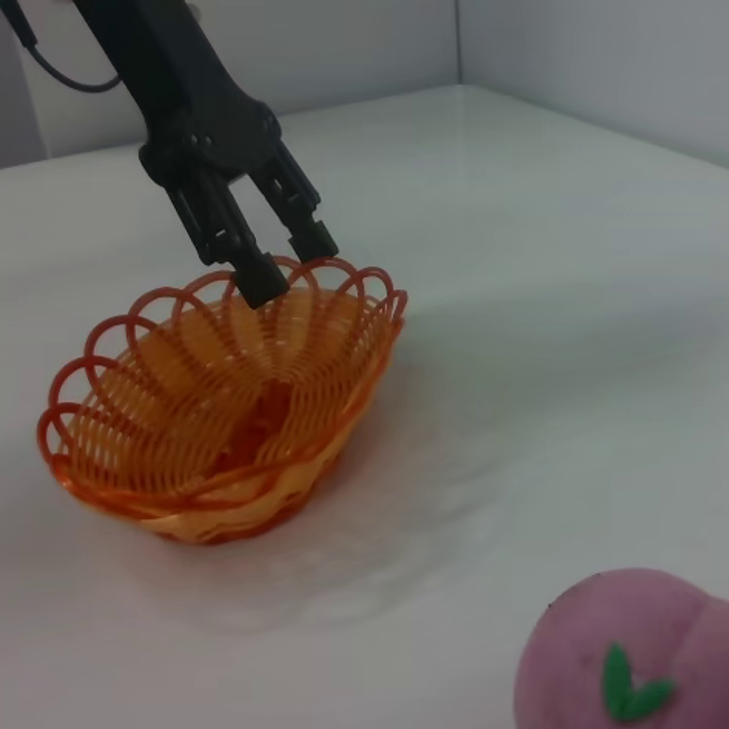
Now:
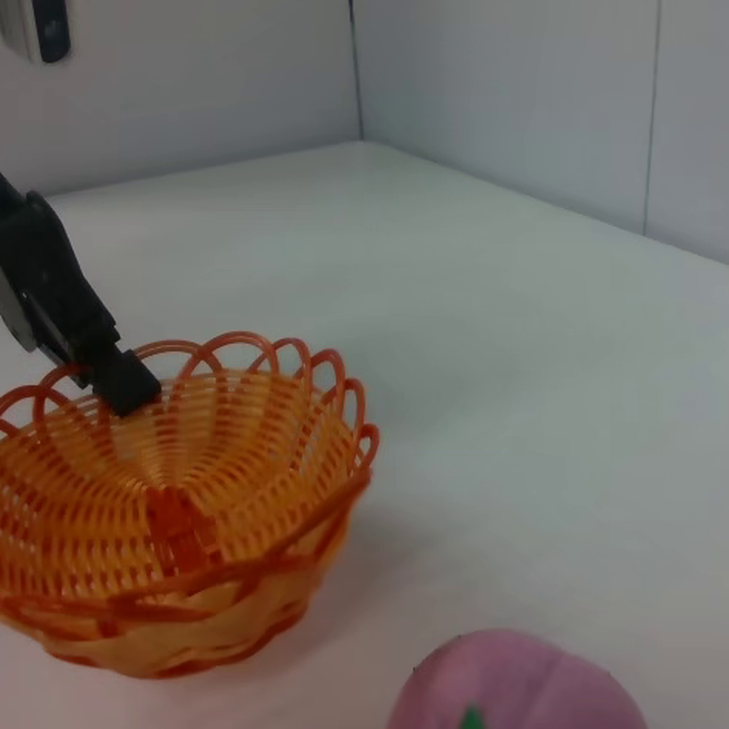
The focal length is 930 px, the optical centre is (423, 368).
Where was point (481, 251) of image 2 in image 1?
[588, 195]
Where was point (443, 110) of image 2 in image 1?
[546, 50]
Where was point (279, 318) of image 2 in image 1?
[383, 259]
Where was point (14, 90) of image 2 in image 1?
hidden
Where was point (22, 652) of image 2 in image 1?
[145, 575]
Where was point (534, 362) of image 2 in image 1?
[648, 307]
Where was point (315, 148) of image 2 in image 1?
[411, 92]
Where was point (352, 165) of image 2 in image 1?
[450, 109]
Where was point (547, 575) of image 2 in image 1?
[673, 521]
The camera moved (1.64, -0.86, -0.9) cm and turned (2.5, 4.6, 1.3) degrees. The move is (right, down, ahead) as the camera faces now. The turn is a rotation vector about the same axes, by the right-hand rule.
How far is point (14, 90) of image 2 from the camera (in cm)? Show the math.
Match in image 1: hidden, so can't triangulate
Estimated depth ≈ 77.3 cm
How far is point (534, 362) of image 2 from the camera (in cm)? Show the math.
Match in image 1: (648, 307)
Lens distortion: small
Without the rotation = (648, 307) rotated by (-2.5, -4.6, -1.3) degrees = (569, 344)
Disparity in x = 569 - 534 = 35 px
Pixels from centre = 569 - 423 = 146 px
Depth = (focal length × move right - pixels from centre × move ahead) / disparity = (930 × 1.64 - 146 × (-0.9)) / 35 = (1525.2 - (-131.4)) / 35 = 1656.6 / 35 = 47.3 cm
